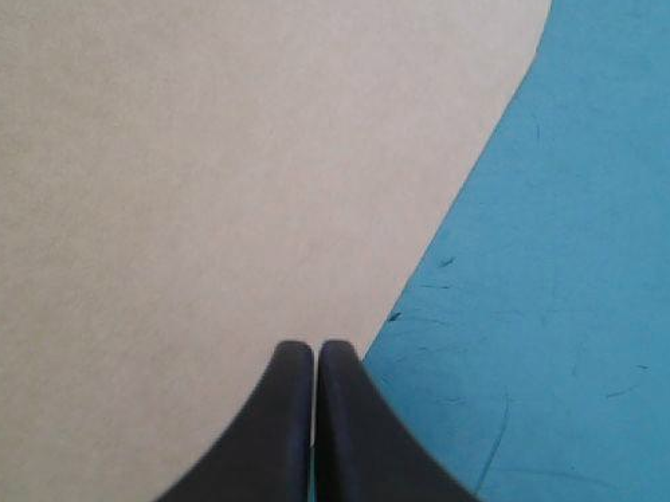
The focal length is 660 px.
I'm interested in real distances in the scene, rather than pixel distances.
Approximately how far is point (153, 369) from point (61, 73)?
0.471 feet

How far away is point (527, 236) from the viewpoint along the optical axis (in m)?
0.29

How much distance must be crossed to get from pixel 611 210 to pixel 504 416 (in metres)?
0.10

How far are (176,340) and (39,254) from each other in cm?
7.1

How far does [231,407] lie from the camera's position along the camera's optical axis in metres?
0.28

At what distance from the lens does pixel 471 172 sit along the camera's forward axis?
0.30 meters

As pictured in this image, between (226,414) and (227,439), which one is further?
(226,414)

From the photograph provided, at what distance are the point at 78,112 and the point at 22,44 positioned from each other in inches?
1.74

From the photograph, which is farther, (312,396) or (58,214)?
(58,214)

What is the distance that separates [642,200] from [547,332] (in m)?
0.07

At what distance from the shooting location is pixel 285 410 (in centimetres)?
9.3

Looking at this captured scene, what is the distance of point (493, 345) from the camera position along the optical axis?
285 millimetres

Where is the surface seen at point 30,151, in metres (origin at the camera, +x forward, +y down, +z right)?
(0.293, -0.045, -0.137)

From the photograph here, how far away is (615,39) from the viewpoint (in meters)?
0.31

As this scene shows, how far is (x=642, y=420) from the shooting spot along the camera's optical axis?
282mm

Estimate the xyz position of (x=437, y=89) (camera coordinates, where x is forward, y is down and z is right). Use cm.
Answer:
(30.3, -7.4, 4.7)

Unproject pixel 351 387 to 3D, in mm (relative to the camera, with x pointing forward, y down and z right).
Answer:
(101, 20, 2)

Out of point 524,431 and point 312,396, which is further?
point 524,431

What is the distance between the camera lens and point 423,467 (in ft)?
0.27

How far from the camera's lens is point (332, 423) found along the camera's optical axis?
0.09m

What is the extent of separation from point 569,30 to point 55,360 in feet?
0.89
